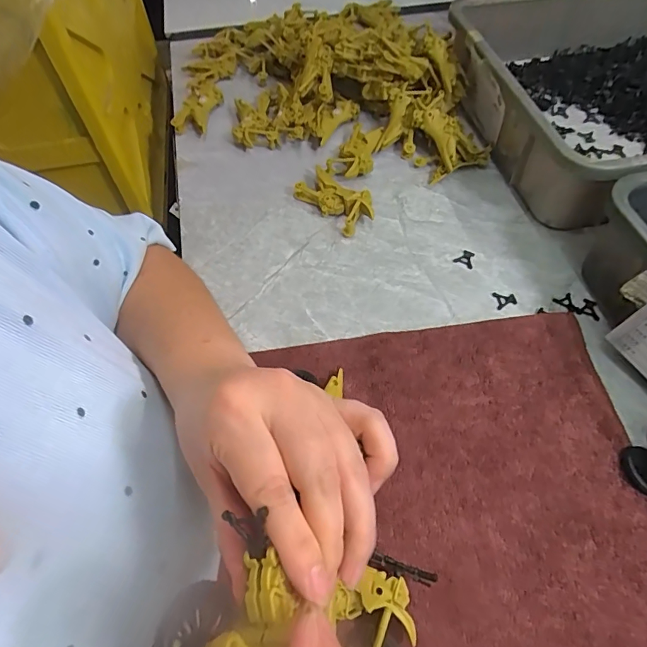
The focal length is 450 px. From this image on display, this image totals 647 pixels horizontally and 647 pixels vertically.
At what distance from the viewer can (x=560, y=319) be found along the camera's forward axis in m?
0.426

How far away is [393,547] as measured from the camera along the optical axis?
0.326m

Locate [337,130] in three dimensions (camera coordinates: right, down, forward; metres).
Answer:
(0.019, -0.269, 0.626)

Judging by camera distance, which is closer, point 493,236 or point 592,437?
point 592,437

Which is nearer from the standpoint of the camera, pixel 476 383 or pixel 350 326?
pixel 476 383

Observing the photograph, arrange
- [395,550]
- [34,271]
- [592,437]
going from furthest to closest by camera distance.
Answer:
[592,437] → [395,550] → [34,271]

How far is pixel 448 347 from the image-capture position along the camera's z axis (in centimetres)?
41.8

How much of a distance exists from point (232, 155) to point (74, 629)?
54.5 cm

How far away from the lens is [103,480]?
0.731ft

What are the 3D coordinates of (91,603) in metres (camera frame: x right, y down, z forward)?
(-0.105, 0.127, 0.203)

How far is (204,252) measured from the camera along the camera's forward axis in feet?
1.642

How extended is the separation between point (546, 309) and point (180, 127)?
1.723 feet

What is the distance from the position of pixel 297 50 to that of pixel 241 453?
0.690 m

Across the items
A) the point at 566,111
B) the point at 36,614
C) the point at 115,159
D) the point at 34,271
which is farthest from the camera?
the point at 566,111

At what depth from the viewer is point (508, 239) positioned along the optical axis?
1.647 feet

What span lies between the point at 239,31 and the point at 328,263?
20.48 inches

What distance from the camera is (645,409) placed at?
0.388m

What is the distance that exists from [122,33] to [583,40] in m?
0.676

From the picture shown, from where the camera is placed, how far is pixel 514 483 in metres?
0.352

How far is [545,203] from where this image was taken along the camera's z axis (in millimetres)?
487

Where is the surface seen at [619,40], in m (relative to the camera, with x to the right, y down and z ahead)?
(0.442, -0.423, 0.668)

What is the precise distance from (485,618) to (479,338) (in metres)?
0.224

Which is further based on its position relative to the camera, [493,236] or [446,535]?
[493,236]
